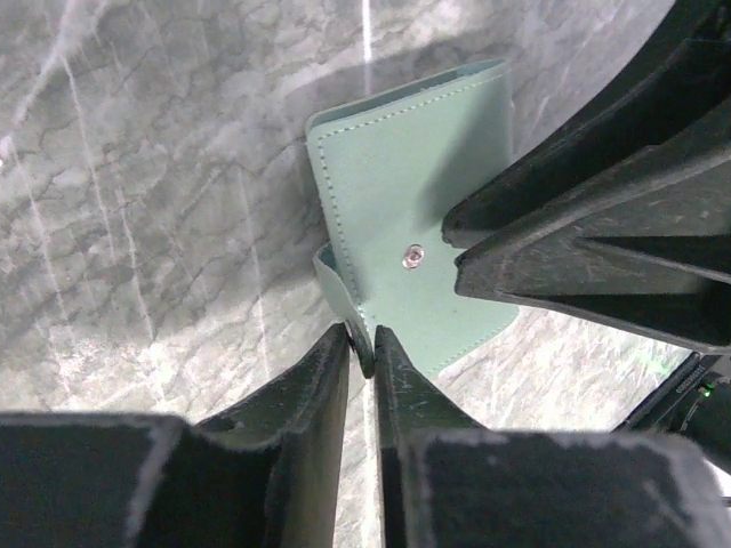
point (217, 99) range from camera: 5.3 inches
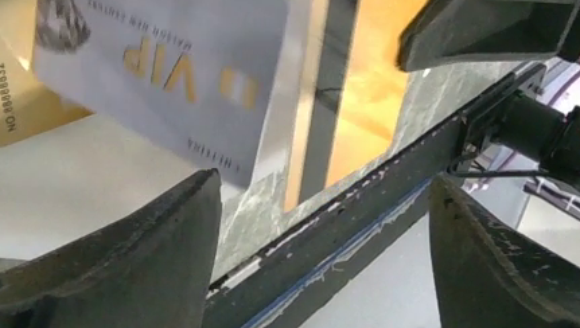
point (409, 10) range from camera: 6.7 inches
